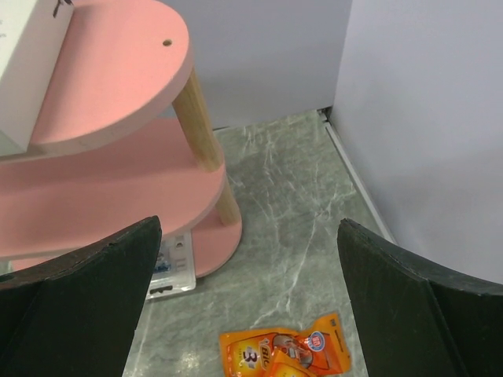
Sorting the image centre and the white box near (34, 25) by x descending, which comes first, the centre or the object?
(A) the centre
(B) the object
A
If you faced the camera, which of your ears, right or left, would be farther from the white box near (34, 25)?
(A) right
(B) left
B
